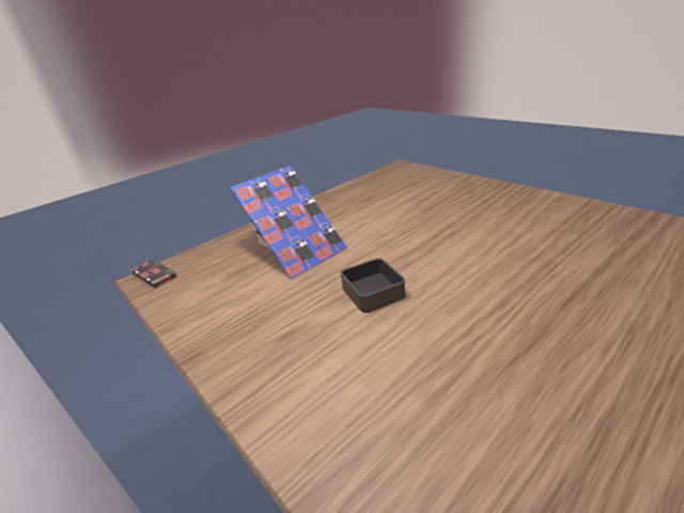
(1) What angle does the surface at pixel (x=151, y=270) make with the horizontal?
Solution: 0°
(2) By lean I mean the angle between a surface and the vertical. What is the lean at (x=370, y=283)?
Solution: 90°
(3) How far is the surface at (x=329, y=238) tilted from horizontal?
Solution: 43°
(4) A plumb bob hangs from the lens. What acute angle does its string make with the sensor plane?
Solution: 31°
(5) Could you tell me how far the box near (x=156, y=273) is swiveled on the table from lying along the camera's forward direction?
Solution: 47°
